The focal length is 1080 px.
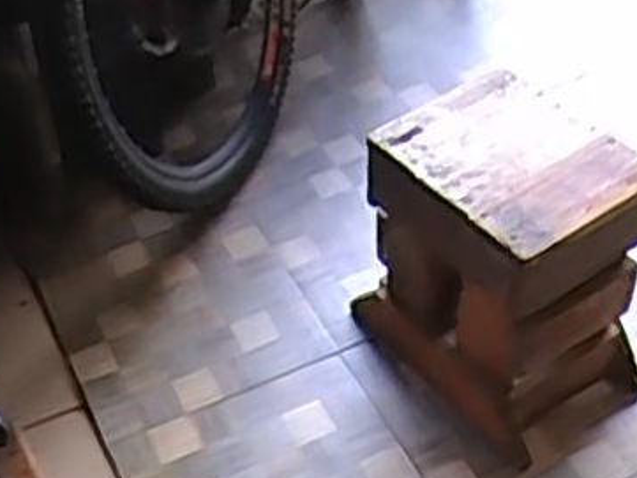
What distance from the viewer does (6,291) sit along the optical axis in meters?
1.789

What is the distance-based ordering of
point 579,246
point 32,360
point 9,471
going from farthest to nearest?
point 32,360 > point 9,471 > point 579,246

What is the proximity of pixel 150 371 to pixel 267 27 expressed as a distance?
779mm

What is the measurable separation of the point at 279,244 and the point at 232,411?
38.0 centimetres

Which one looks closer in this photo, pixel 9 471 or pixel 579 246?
pixel 579 246

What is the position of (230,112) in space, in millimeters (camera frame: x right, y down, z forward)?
(-181, -261, 2222)

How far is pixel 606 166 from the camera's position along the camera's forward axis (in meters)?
1.417

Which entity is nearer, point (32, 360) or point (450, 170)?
point (450, 170)

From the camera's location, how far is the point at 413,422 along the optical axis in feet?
5.399

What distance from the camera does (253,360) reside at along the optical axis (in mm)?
1752

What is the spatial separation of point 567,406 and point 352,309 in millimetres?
376

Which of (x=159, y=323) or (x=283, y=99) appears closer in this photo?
(x=159, y=323)

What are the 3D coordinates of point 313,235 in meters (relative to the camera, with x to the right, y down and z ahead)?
(-0.010, -0.006, 1.976)

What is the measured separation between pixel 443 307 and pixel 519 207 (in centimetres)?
30.4

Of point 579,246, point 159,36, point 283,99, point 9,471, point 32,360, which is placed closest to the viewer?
point 579,246

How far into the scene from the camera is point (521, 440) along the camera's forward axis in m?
1.620

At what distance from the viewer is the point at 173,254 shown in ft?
6.315

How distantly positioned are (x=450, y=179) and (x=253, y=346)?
19.97 inches

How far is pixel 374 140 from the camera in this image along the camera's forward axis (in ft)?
4.852

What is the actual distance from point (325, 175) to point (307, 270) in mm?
252

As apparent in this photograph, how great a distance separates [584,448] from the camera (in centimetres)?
159.7

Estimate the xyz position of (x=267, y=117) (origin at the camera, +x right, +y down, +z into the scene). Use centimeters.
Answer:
(-10.1, -24.0, 213.9)

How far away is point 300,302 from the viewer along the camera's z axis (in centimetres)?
184.7
